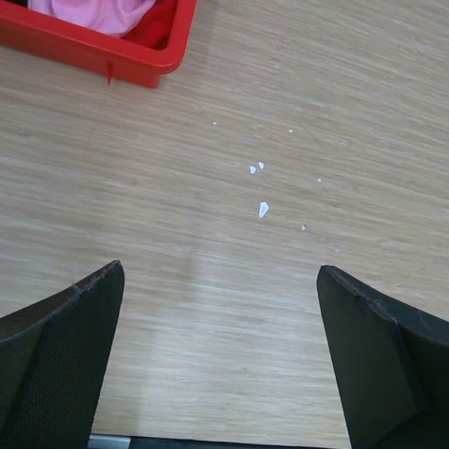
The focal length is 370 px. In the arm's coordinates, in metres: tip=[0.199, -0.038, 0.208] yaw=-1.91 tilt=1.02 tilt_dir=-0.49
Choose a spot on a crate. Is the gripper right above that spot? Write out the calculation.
Crate: pixel (1, 22)
Spot straight below the gripper: (175, 273)
Gap right in the picture ~ -0.134 m
Gap up in the picture ~ 0.176 m
Picture right, in the arm's axes = (cos(yaw), sin(yaw)) = (cos(-1.91), sin(-1.91)) = (-0.333, -0.943)
Picture up, in the arm's axes = (-sin(yaw), cos(yaw)) = (0.943, -0.333)
Move = gap right * picture right + gap up * picture up = -0.134 * (-0.333, -0.943) + 0.176 * (0.943, -0.333) = (0.211, 0.068) m
Goal = tip + move = (0.199, -0.038) + (0.211, 0.068) = (0.410, 0.030) m
Length of the move = sqrt(0.211**2 + 0.068**2) = 0.222 m
Lined up (within 0.02 m)? 0.222 >= 0.02, so no
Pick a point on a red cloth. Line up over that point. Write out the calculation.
Red cloth: pixel (151, 33)
Spot straight below the gripper: (175, 273)
Gap right in the picture ~ -0.029 m
Gap up in the picture ~ 0.212 m
Picture right, in the arm's axes = (cos(yaw), sin(yaw)) = (cos(-1.91), sin(-1.91)) = (-0.333, -0.943)
Picture up, in the arm's axes = (-sin(yaw), cos(yaw)) = (0.943, -0.333)
Move = gap right * picture right + gap up * picture up = -0.029 * (-0.333, -0.943) + 0.212 * (0.943, -0.333) = (0.210, -0.043) m
Goal = tip + move = (0.199, -0.038) + (0.210, -0.043) = (0.409, -0.081) m
Length of the move = sqrt(0.210**2 + (-0.043)**2) = 0.214 m
Lined up already (within 0.02 m)? 0.214 >= 0.02, so no
